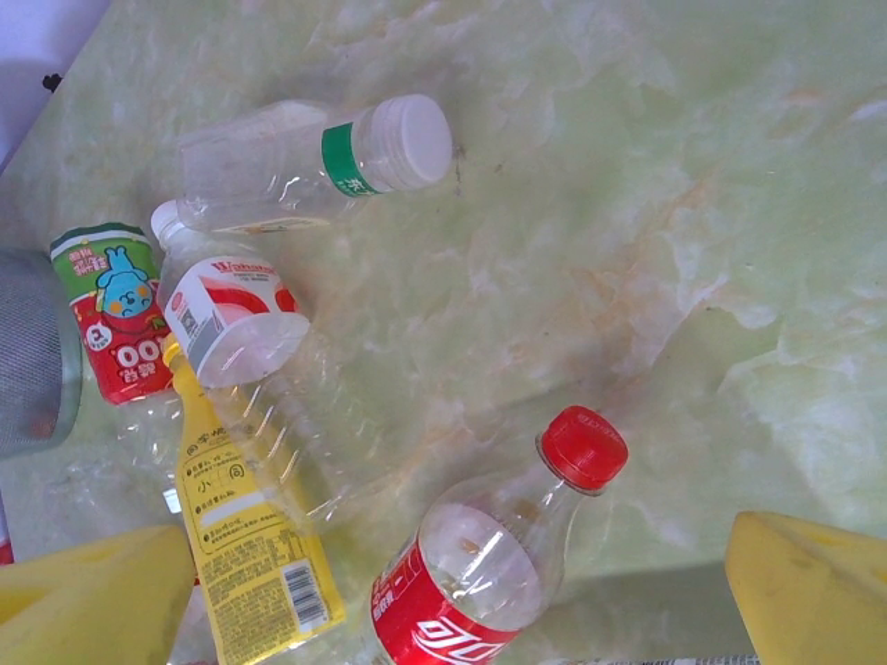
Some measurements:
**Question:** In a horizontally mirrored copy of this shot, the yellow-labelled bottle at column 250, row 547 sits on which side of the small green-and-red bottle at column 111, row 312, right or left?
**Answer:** Left.

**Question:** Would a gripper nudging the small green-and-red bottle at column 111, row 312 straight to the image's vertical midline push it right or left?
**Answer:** Right.

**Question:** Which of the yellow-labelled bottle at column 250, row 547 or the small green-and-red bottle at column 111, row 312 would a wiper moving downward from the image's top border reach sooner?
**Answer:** The small green-and-red bottle.

